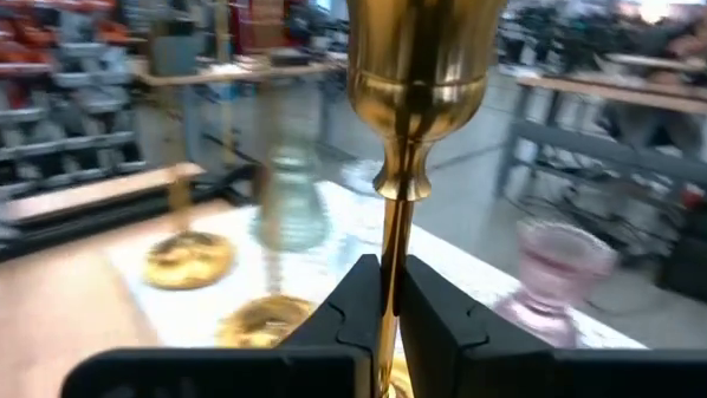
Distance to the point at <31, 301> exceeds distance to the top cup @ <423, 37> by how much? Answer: About 347 millimeters.
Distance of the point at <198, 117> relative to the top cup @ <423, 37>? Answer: About 2789 millimeters.
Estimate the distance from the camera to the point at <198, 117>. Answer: About 2591 millimeters.
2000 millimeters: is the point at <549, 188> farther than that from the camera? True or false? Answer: True.
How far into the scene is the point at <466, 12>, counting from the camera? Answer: About 68 millimeters.
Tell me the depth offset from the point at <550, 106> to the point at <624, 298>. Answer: About -914 millimeters.
